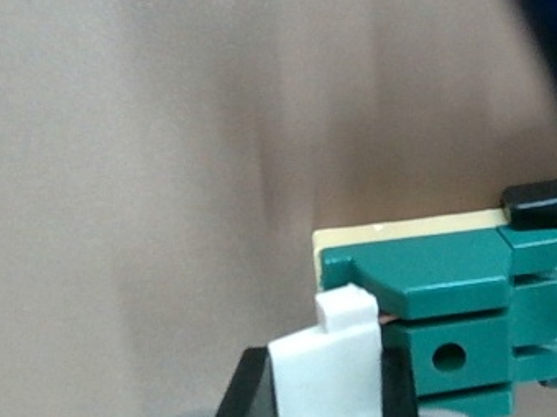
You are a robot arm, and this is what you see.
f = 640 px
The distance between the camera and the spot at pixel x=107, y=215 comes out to 19.6 cm.
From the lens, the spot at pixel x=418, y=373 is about 15.9 cm away.
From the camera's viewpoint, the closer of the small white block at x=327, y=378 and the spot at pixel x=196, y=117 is the small white block at x=327, y=378.
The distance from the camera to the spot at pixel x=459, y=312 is 15.4 cm.
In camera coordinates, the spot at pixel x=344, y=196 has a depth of 19.2 cm.
